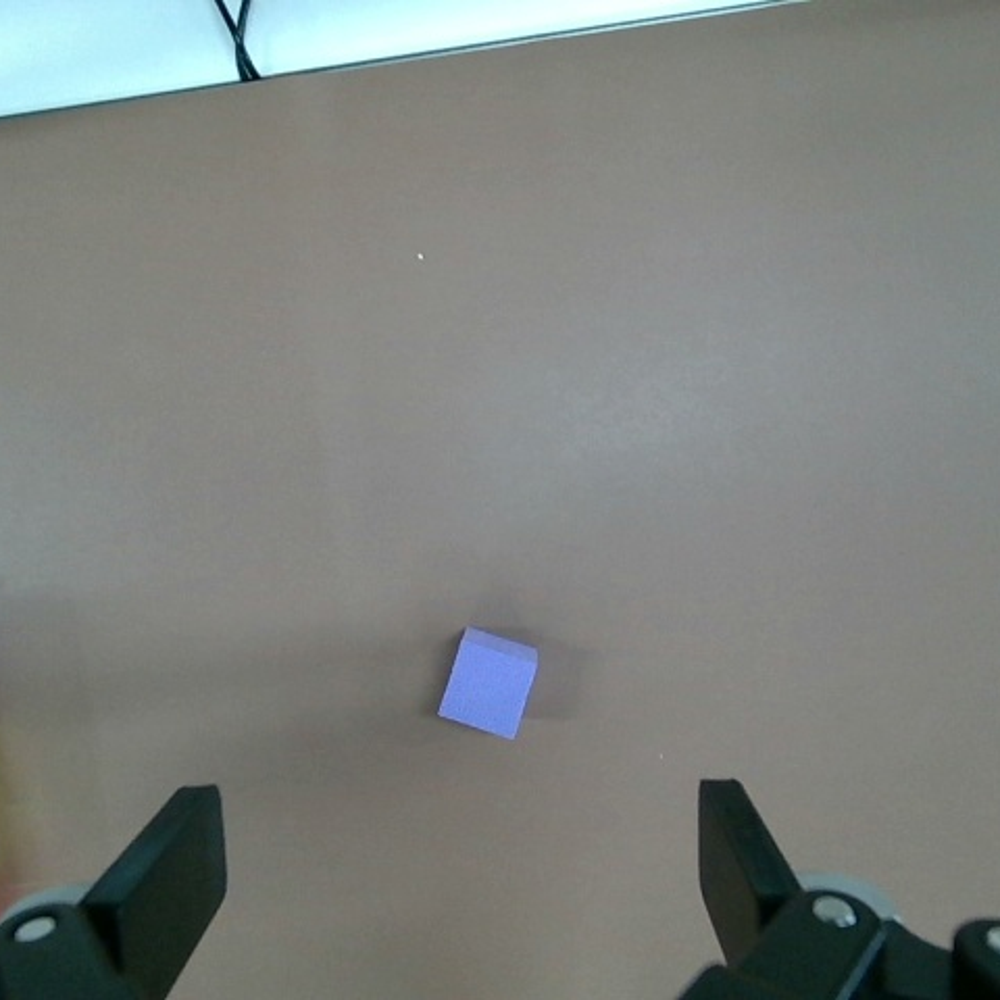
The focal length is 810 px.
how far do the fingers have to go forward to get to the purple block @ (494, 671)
424 millimetres
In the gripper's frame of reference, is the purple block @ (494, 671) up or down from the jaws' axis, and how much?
Down 115 millimetres
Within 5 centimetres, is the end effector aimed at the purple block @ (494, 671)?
Nope
